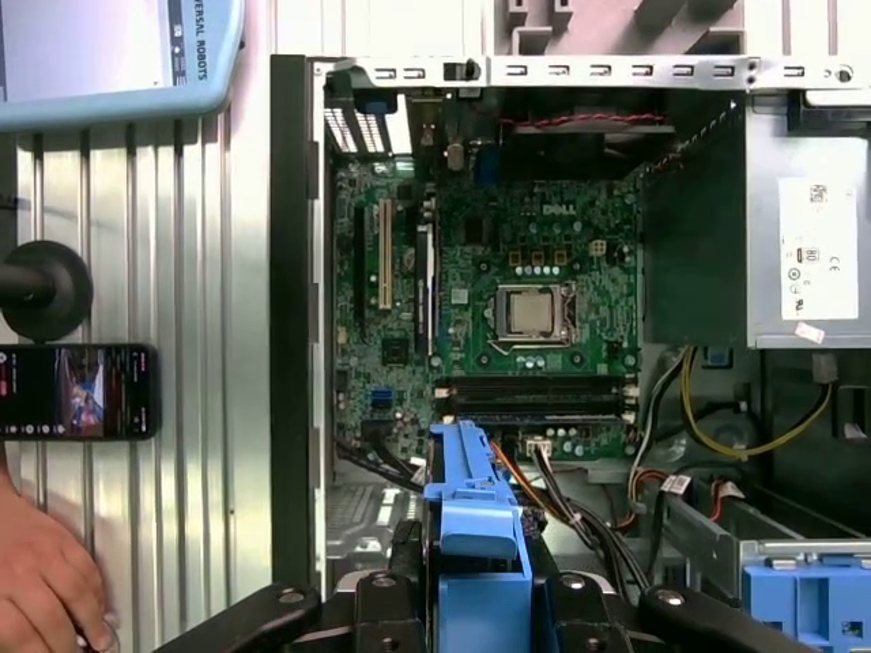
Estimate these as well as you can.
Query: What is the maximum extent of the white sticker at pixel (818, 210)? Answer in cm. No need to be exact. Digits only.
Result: 8
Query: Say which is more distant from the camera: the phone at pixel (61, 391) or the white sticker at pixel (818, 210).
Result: phone
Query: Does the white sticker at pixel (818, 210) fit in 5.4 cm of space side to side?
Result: Yes
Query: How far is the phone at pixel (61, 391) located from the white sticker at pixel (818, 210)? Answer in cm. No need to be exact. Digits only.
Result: 55
